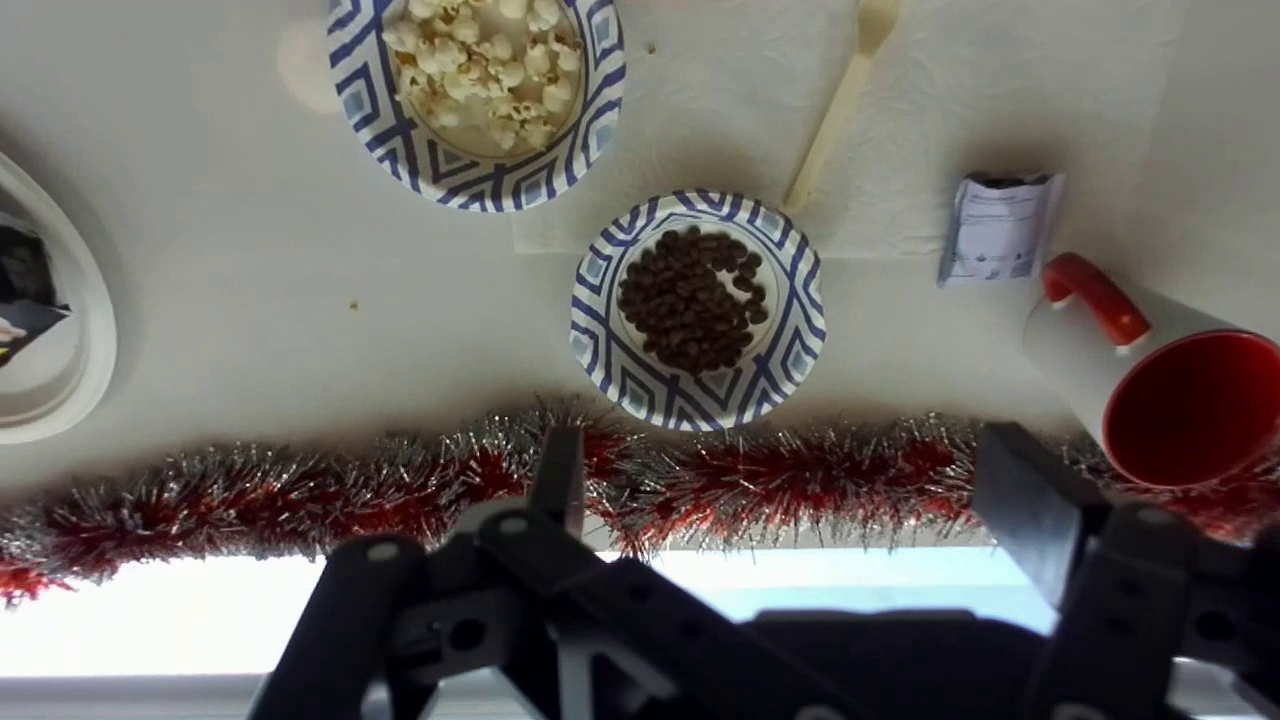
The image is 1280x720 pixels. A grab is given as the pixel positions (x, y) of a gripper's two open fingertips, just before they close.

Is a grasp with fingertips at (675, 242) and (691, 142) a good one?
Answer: Yes

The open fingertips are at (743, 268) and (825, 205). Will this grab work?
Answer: Yes

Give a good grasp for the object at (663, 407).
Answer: [[591, 388], [654, 340]]

